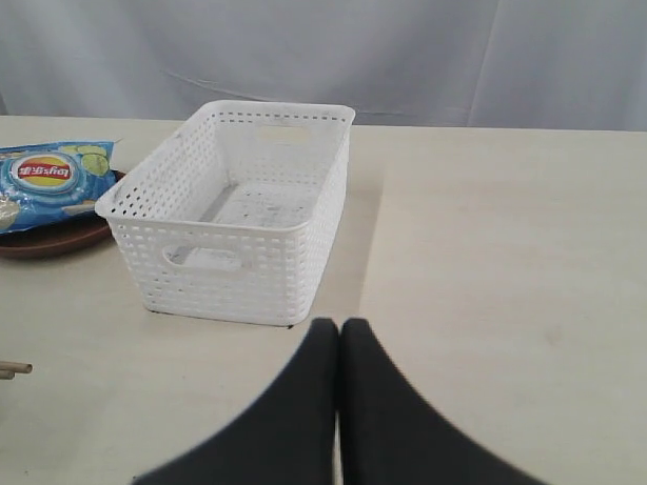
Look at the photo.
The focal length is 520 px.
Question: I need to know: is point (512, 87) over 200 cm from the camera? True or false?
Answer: false

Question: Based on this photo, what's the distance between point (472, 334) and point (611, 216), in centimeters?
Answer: About 21.6 cm apart.

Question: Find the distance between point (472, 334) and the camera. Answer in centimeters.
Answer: I'd say 37.0 cm.

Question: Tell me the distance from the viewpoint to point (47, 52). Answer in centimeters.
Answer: About 102.6 cm from the camera.

